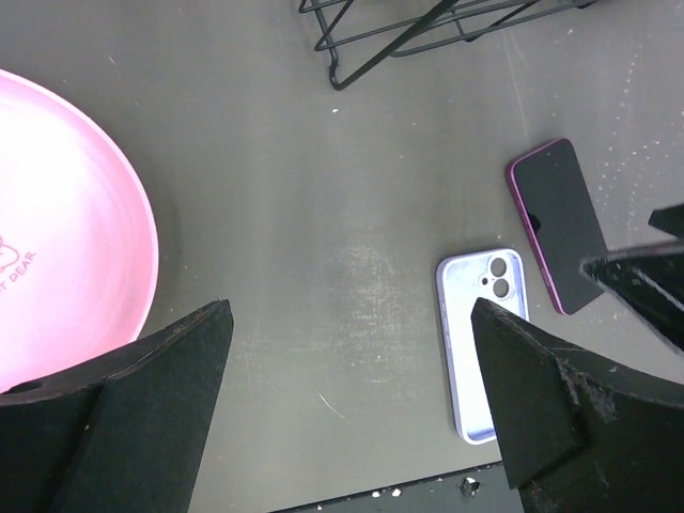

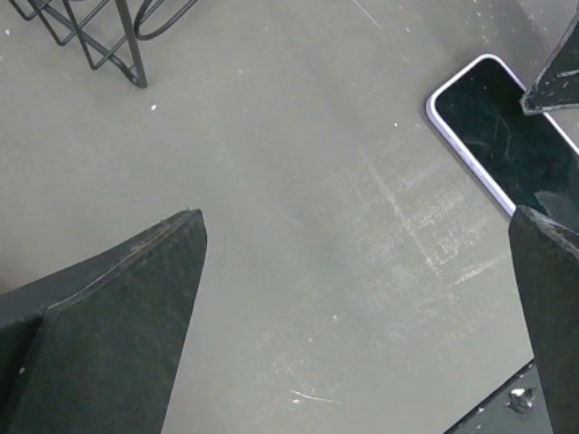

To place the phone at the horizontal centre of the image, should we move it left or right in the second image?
Left.
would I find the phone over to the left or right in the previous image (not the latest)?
Right.
